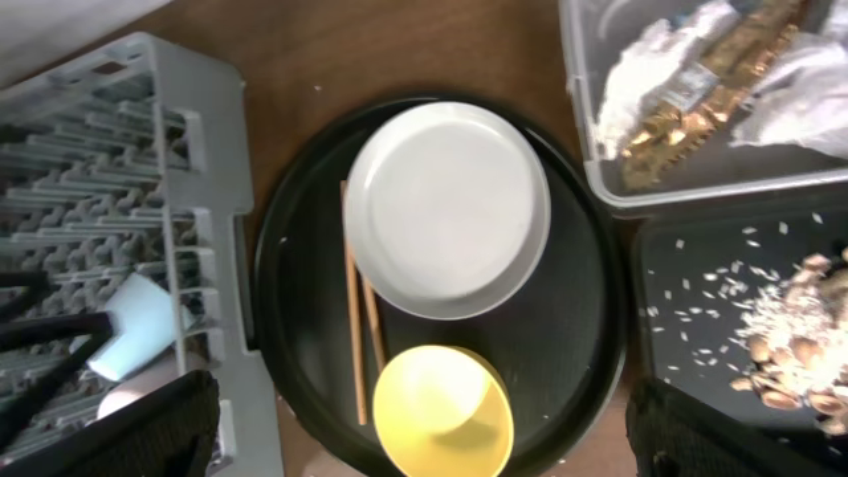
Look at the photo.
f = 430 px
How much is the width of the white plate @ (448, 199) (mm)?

186 mm.

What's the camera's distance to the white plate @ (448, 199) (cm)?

38.8 cm.

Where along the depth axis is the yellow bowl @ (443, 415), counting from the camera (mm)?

392 mm.

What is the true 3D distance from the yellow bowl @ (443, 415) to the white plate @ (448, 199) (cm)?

19.7 cm.

